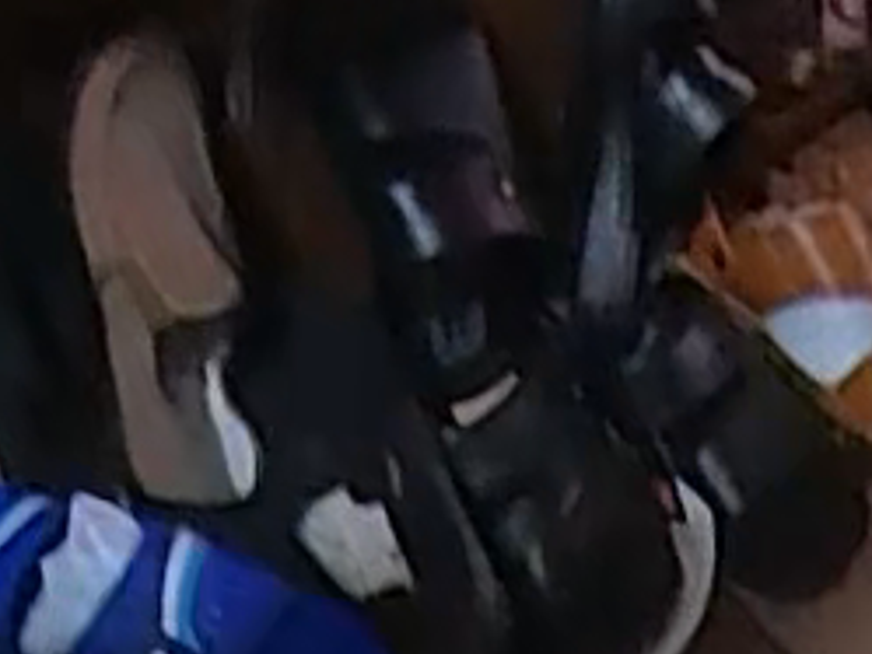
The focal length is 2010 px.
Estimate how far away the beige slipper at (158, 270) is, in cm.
101.8
